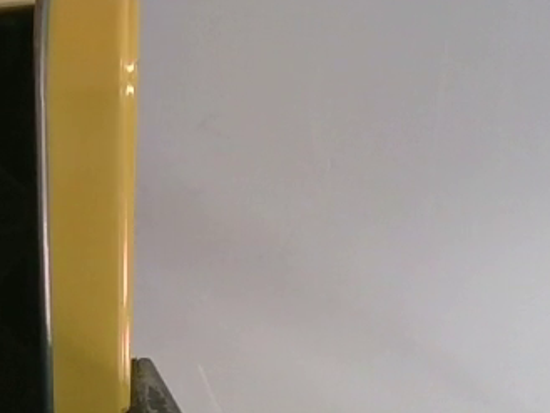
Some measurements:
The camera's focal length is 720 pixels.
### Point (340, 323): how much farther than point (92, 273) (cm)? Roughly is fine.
42

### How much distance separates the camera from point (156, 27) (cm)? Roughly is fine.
53

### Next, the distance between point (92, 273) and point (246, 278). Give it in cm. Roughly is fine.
42

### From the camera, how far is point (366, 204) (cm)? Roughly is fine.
53

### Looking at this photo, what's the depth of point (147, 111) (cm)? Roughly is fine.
53

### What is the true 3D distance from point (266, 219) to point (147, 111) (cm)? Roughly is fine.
12

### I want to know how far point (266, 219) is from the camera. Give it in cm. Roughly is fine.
53

